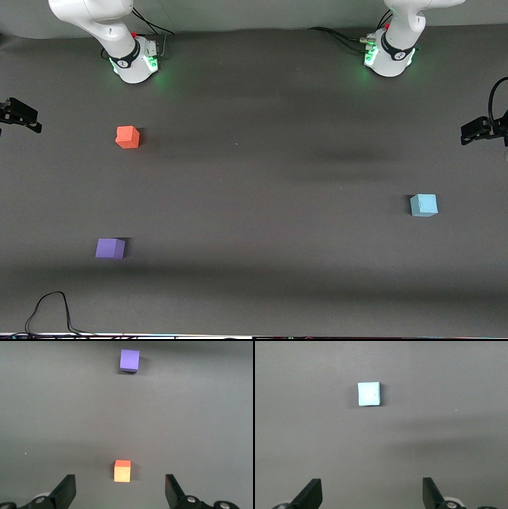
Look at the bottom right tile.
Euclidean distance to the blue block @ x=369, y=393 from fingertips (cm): 35.1
